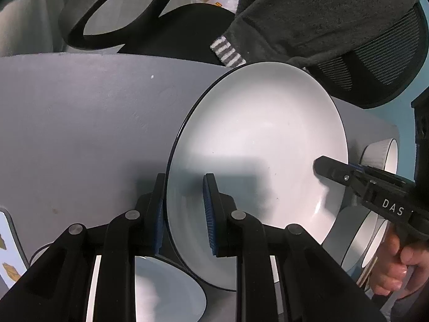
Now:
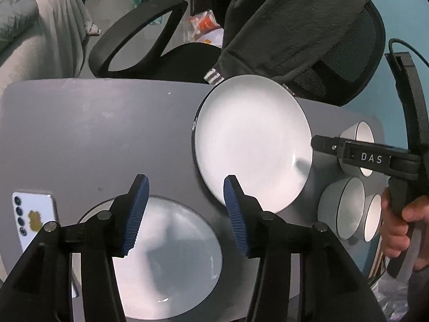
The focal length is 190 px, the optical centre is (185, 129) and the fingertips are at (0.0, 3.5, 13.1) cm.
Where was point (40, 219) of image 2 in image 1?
[1, 236]
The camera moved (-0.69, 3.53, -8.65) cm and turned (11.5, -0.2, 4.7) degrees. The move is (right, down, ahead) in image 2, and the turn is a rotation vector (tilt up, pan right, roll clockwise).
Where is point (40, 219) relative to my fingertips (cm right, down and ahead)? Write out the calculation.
Same point in image 1: (1, 236)
Lens distortion: too large to triangulate
Depth ≈ 16.1 cm
Right of the camera ≈ -17.7 cm
Down from the camera ≈ 10.9 cm
Offset = (right, down, depth) − fingertips = (-17.7, 10.9, 16.1) − (0.0, 3.5, 13.1) = (-17.7, 7.4, 3.0) cm
Between the fingers? no
